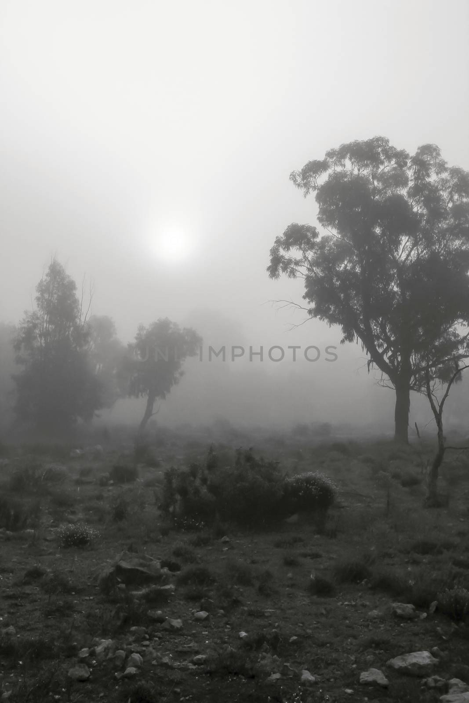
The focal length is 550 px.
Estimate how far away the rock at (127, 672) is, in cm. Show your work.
Endpoints: (116, 678), (138, 669)
Real size ≈ 23.6 cm
Size in the image = √((138 - 116)² + (678 - 669)²) = 24 px
Depth = focal length · real size / size in the image = 550 · 23.6 / 24 = 540.8 cm
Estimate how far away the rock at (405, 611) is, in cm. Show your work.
Endpoints: (391, 610), (417, 613)
Real size ≈ 34.2 cm
Size in the image = √((417 - 391)² + (613 - 610)²) = 26 px
Depth = focal length · real size / size in the image = 550 · 34.2 / 26 = 723.5 cm
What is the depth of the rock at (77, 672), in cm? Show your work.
Endpoints: (67, 674), (90, 674)
Real size ≈ 23.3 cm
Size in the image = 90 - 67 = 23 px
Depth = focal length · real size / size in the image = 550 · 23.3 / 23 = 557.2 cm
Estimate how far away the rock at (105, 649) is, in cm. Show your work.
Endpoints: (94, 649), (114, 649)
Real size ≈ 22.4 cm
Size in the image = 114 - 94 = 20 px
Depth = focal length · real size / size in the image = 550 · 22.4 / 20 = 616.0 cm
